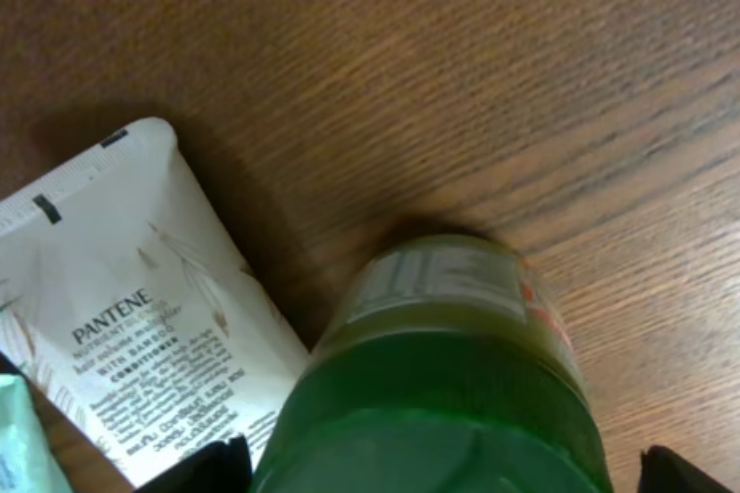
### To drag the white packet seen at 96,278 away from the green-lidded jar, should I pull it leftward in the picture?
yes

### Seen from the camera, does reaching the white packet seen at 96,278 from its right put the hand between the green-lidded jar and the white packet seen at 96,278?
yes

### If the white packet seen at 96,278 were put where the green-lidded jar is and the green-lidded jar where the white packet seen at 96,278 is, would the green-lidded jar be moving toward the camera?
no

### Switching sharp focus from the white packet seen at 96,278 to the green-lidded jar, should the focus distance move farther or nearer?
nearer

